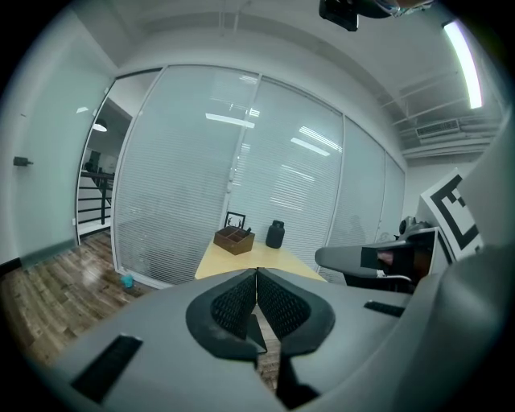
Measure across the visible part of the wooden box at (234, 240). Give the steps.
True size ≈ 24.4 cm
Edge pixels: (215, 234), (252, 246)
Size in the image = √((252 − 215)² + (246 − 234)²) = 39 px
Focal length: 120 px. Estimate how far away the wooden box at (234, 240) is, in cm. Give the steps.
Depth = focal length × true size ÷ size in the image = 120 × 24.4 ÷ 39 = 75.1 cm
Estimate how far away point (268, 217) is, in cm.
106.9
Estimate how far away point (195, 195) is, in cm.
93.2
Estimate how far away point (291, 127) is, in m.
1.067
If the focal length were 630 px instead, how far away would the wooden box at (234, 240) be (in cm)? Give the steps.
Depth = focal length × true size ÷ size in the image = 630 × 24.4 ÷ 39 = 394.2 cm
